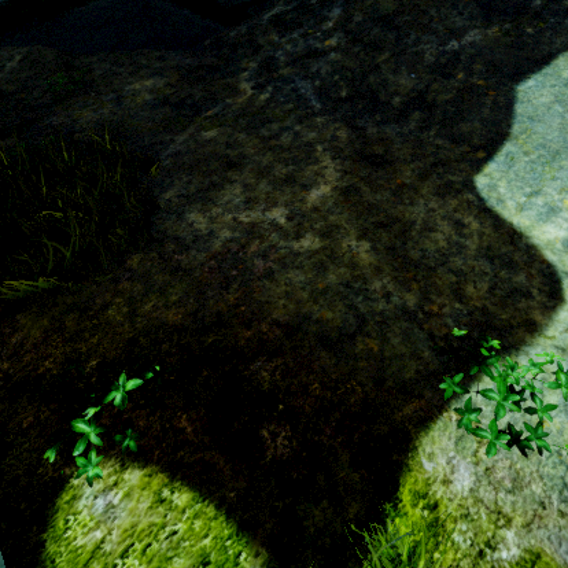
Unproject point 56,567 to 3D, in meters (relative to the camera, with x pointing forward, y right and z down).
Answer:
(1.79, -0.81, 1.01)

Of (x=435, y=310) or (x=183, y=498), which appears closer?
(x=183, y=498)

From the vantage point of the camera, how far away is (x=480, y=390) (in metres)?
1.94

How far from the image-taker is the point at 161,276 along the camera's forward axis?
8.94 feet

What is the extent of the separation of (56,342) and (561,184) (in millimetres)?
3158

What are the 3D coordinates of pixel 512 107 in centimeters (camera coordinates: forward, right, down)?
(311, 176, -136)

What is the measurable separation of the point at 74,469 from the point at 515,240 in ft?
8.27

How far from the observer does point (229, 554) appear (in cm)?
175

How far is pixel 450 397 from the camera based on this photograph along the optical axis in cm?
204

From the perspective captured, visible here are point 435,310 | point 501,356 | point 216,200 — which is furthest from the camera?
point 216,200

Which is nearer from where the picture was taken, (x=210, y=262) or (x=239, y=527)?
(x=239, y=527)

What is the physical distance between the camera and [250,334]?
2.37 meters

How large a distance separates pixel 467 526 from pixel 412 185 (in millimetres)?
1979

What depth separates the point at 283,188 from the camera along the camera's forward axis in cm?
307

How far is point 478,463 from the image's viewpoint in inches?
73.2

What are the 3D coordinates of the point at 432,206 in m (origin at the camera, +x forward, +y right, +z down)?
(2.75, 0.97, -0.51)

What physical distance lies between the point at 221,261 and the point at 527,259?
1.81 meters

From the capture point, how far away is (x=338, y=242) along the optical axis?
8.86ft

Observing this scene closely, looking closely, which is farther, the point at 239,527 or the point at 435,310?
the point at 435,310

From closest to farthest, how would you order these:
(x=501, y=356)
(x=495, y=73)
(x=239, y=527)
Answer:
(x=239, y=527)
(x=501, y=356)
(x=495, y=73)

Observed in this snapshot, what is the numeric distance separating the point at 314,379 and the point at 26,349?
5.09ft

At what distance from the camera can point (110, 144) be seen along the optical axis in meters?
3.34

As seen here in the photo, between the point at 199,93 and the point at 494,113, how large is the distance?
8.44ft
